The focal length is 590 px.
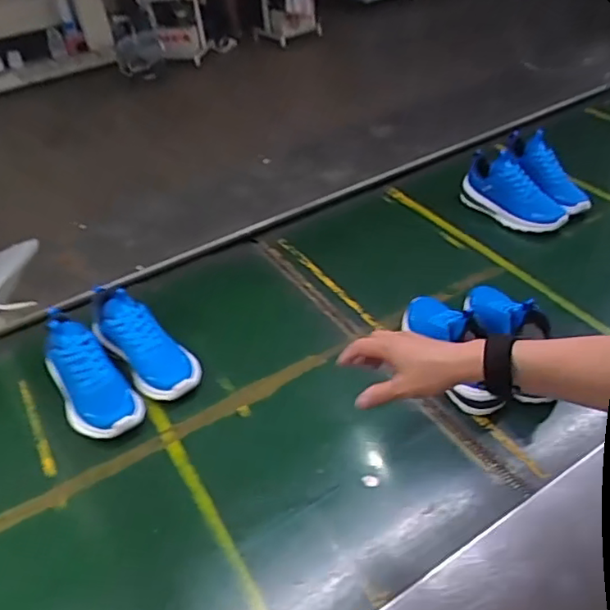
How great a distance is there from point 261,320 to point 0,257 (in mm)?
588

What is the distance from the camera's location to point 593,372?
19.75 inches

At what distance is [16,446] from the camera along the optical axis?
102.7cm

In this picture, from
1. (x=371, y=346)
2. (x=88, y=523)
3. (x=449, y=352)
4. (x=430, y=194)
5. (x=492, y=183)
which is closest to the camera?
(x=449, y=352)

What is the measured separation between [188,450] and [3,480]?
0.39 metres

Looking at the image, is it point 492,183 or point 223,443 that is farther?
point 492,183

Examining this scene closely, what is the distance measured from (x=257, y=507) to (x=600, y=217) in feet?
2.99

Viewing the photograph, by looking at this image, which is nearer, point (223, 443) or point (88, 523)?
point (88, 523)

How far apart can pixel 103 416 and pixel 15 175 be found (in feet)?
4.54

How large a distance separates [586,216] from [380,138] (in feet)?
1.92

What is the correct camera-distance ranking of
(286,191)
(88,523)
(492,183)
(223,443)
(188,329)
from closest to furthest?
1. (88,523)
2. (223,443)
3. (188,329)
4. (492,183)
5. (286,191)

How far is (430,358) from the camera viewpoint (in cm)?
53.8

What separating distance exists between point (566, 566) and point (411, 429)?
0.858 feet

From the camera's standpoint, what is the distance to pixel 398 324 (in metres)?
1.02

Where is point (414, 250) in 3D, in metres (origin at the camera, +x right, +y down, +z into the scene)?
(0.218, -0.109, 1.175)

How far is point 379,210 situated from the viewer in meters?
1.28

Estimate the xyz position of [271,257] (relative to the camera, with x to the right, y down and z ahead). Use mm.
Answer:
(-67, -96, 1187)

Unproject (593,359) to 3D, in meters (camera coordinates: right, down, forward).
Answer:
(0.246, 0.046, 0.503)

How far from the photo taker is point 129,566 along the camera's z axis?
71.0 centimetres

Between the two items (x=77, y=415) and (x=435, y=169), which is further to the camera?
(x=435, y=169)

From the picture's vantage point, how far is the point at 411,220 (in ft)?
4.06

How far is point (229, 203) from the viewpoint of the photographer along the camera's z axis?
134.7 cm

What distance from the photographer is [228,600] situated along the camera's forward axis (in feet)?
2.30
